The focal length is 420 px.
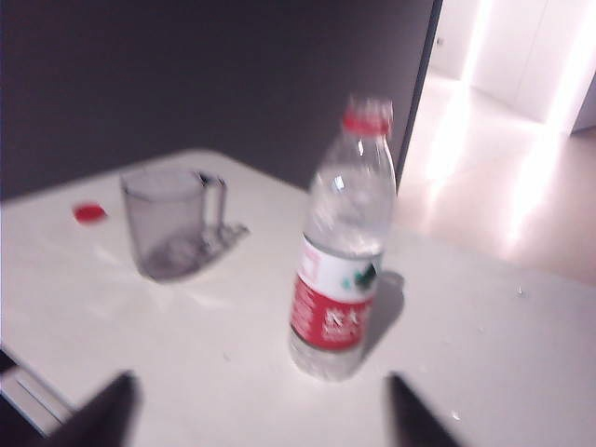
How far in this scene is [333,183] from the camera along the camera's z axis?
0.288 meters

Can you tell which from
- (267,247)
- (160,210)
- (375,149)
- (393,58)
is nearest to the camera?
(375,149)

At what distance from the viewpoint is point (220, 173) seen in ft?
2.427

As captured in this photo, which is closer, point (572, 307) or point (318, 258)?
point (318, 258)

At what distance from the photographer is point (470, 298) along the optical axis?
1.595 feet

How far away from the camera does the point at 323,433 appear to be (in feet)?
1.033

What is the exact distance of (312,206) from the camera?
305mm

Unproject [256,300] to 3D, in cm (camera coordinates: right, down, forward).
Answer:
(-4.9, 8.2, 44.3)

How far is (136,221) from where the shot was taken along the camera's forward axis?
0.408 metres

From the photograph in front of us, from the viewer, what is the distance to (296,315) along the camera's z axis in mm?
339

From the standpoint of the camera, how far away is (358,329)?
331 millimetres

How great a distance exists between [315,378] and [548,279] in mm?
353

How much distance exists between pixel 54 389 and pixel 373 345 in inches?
10.57

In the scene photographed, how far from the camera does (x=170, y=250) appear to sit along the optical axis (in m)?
0.432

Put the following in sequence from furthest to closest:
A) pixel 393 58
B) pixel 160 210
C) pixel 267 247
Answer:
pixel 393 58 → pixel 267 247 → pixel 160 210

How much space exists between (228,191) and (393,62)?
6.658 feet

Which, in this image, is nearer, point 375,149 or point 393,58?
point 375,149

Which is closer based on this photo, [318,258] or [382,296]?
[318,258]

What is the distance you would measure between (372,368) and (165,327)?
0.631 feet

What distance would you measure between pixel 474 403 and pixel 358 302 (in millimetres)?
142

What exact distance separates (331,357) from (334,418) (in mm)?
45

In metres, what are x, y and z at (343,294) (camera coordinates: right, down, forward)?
(0.029, 0.053, 0.307)

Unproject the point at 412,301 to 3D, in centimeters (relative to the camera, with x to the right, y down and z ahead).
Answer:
(12.0, 8.8, 46.9)
